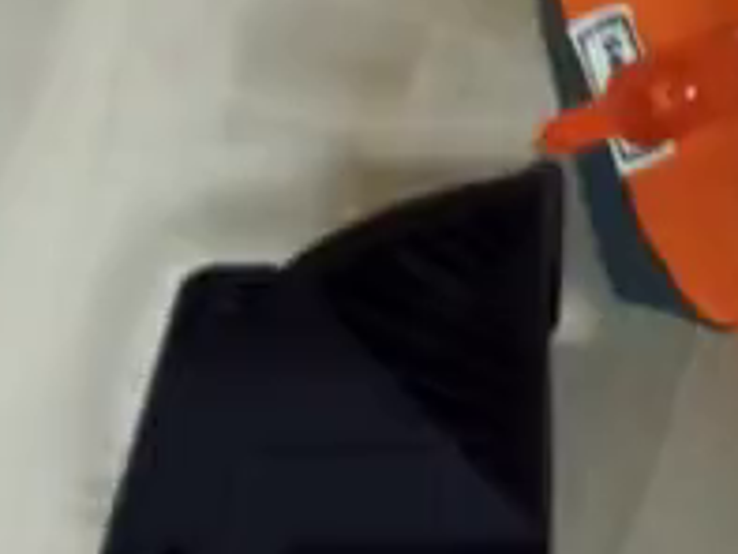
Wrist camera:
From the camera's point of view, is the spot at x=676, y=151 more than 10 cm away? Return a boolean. True
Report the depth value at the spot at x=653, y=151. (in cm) 29.8
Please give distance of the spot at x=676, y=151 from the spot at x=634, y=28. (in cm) 2.9
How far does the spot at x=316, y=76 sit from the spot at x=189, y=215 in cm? 4.9
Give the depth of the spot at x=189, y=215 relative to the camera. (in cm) 36.7
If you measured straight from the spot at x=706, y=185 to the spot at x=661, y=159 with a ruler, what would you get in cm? 1.5
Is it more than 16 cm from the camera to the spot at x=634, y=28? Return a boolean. True
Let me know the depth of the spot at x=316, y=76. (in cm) 36.4
